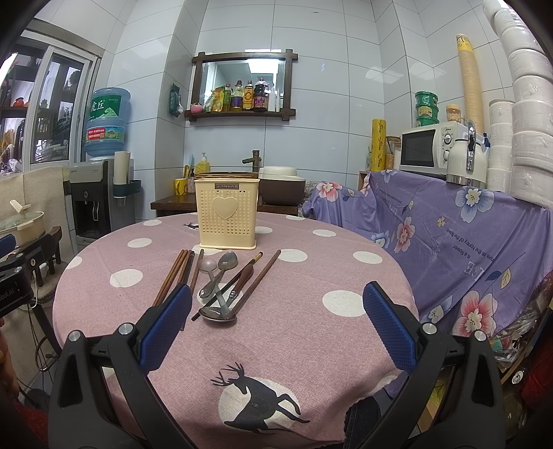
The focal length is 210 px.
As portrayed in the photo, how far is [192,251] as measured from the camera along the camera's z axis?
0.436m

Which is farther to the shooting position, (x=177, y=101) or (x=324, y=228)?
(x=177, y=101)

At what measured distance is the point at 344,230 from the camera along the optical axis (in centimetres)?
66.3

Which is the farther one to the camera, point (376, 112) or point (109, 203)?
point (376, 112)

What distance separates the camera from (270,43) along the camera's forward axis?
3.879 feet

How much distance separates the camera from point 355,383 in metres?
0.152

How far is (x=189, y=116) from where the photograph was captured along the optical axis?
1279 mm

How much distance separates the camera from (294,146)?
1.409 meters

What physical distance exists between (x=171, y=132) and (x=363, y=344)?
1.439 meters

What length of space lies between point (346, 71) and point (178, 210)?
1522mm

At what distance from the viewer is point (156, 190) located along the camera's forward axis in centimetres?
108.5

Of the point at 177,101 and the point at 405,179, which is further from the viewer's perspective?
the point at 177,101

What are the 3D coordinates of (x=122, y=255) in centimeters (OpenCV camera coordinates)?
(-35.3, 7.3, 38.9)

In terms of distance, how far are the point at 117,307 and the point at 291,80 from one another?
1.565 m

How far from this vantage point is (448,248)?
0.522 meters

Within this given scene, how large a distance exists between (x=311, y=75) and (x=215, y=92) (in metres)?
0.697

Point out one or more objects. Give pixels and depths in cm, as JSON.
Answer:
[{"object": "pink polka-dot tablecloth", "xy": [311, 331], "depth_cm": 23.4}]

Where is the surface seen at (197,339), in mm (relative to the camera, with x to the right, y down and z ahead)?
(-91, 134, 207)
